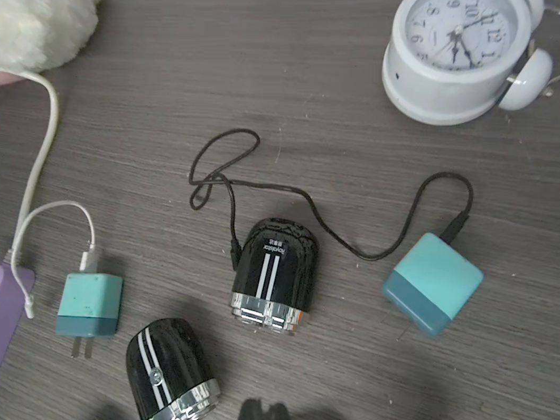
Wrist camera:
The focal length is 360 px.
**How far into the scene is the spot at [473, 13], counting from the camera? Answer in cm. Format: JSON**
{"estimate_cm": 22.9}

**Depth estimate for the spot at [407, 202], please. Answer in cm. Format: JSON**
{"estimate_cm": 25.4}

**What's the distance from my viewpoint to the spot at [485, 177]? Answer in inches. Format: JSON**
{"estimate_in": 9.6}

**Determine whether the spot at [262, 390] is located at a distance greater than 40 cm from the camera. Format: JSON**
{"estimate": false}

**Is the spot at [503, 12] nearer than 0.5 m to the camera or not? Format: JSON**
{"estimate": true}

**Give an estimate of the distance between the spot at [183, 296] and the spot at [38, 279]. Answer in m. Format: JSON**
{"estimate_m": 0.156}

